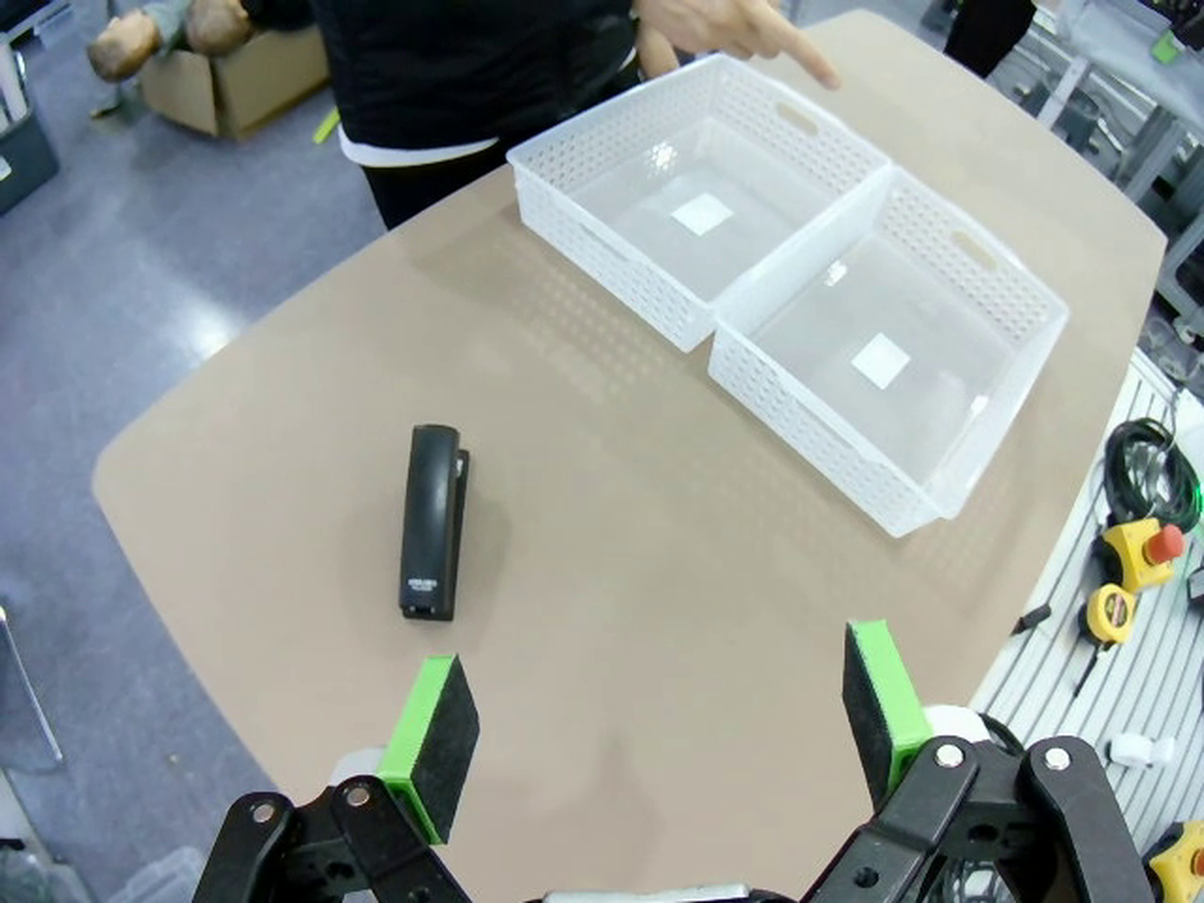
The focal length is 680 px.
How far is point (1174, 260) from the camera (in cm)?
179.5
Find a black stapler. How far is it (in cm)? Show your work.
Pixel: (437, 488)
Opposite edges: (423, 617), (443, 426)
Size in the image = sqrt((443 - 423)**2 + (617 - 426)**2) = 192 px
Real size ~ 11.6 cm
Depth = focal length * real size / size in the image = 680 * 11.6 / 192 = 41.1 cm
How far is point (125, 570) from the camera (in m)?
1.27
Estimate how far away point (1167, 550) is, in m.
0.55
